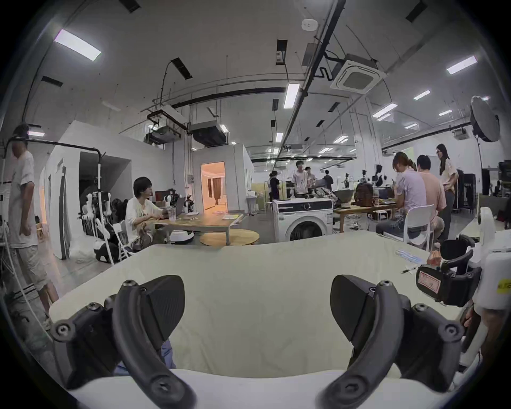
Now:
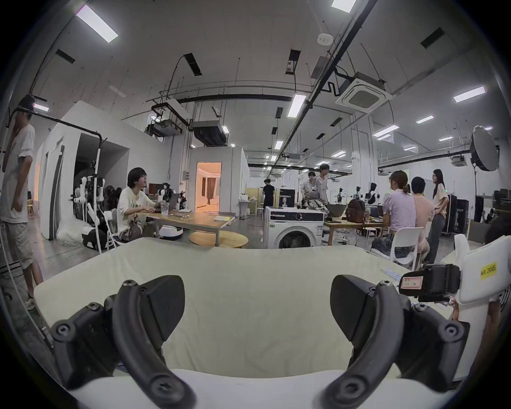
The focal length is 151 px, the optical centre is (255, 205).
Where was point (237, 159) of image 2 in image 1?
[239, 156]
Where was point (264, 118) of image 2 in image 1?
[261, 111]
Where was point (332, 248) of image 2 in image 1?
[344, 235]
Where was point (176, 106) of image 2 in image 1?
[172, 112]
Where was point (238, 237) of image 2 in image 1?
[248, 233]
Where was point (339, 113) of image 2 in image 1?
[335, 97]
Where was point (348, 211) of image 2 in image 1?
[356, 195]
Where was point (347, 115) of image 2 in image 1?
[344, 99]
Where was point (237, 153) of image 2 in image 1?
[239, 150]
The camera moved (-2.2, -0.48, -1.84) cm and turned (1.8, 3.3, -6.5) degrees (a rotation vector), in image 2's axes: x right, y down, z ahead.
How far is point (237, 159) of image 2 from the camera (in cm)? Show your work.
Same point in image 1: (239, 156)
Lens distortion: small
Without the rotation = (239, 156) rotated by (-1.8, -3.3, 6.5) degrees = (236, 159)
Shift in x = 236 - 237 = -1 px, too small to triangulate
Depth by eye: about 636.4 cm
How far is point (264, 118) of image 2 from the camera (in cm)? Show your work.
Same point in image 1: (261, 111)
Lens distortion: too large to triangulate
Depth by eye: about 692.1 cm
